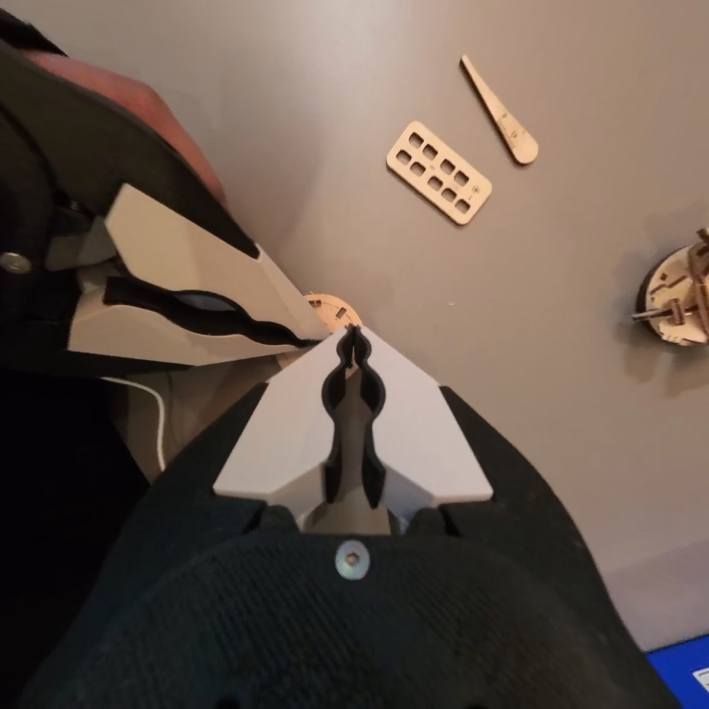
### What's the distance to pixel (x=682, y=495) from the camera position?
About 17.9 cm.

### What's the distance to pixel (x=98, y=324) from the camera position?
About 10.1 cm.

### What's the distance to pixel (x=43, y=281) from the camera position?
About 9.2 cm.

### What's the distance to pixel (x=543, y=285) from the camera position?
About 16.3 cm.

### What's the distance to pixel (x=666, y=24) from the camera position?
About 14.2 cm.

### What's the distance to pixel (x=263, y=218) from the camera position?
About 16.1 cm.

